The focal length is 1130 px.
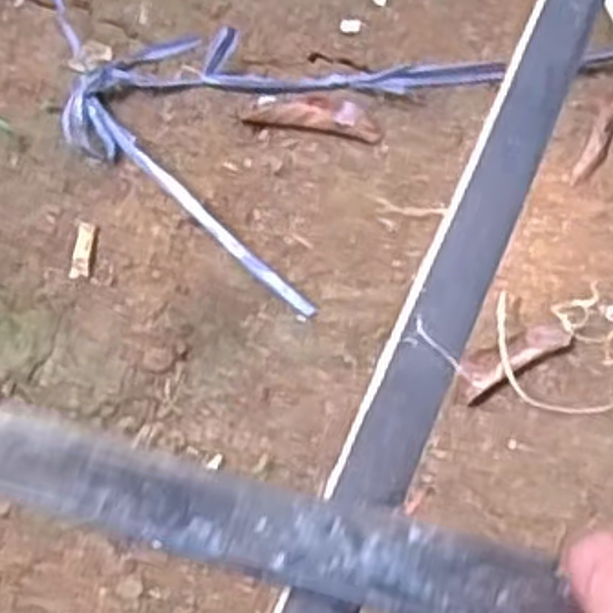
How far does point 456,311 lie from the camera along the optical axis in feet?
1.25

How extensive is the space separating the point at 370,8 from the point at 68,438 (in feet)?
1.83

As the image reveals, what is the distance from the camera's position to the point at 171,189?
2.500ft

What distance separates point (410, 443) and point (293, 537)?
0.180 ft

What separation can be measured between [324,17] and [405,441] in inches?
20.76

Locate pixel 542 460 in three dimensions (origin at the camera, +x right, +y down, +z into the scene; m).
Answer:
(0.146, 0.095, 0.701)

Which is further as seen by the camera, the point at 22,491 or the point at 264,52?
the point at 264,52

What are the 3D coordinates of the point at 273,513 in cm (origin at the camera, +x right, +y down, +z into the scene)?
(-0.9, 6.0, 33.6)

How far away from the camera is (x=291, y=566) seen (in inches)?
12.62

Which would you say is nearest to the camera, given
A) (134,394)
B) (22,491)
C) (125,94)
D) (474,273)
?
(22,491)

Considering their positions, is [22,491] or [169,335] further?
[169,335]

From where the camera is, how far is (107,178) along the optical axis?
77.3cm

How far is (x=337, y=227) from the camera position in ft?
2.48

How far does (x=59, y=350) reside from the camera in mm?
726

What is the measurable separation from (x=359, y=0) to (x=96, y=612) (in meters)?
0.46

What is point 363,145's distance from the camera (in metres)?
0.78

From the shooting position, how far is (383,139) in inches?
30.67

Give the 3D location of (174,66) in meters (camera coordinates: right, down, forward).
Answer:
(-0.096, -0.175, 0.819)

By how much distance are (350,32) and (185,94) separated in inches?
5.11

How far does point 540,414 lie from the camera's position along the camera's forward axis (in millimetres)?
713

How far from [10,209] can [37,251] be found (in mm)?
41

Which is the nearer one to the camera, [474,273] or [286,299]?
[474,273]

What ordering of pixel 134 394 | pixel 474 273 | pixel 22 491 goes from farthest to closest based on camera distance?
1. pixel 134 394
2. pixel 474 273
3. pixel 22 491
